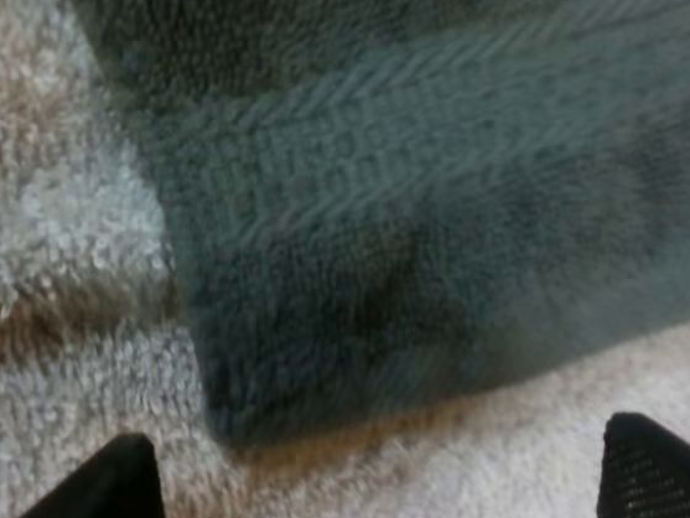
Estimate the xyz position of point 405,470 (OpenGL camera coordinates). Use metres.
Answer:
(0.013, -0.045, -0.160)

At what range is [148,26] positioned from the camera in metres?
0.132

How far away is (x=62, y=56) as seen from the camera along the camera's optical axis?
0.421 feet

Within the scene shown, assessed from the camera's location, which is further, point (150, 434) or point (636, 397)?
point (636, 397)

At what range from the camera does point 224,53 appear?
13.7cm

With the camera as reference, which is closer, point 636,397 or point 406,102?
point 406,102

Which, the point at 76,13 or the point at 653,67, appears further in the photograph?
the point at 653,67

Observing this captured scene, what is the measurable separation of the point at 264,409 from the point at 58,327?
0.134 feet

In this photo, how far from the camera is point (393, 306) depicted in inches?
6.09

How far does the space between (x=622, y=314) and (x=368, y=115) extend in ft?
0.251

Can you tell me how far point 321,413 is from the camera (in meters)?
0.152

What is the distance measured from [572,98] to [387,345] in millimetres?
65

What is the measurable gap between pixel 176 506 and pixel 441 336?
6.3 cm

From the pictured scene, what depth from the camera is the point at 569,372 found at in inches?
6.71

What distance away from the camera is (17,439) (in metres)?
0.134

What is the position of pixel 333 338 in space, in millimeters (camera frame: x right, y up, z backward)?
(-2, -16, -151)

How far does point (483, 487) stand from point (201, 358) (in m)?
0.071

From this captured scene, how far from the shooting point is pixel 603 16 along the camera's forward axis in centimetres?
16.0

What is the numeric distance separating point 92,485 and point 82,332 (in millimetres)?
61

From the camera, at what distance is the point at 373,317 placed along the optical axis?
15.4cm

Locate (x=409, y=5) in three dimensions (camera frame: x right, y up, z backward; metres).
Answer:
(0.012, 0.049, -0.147)
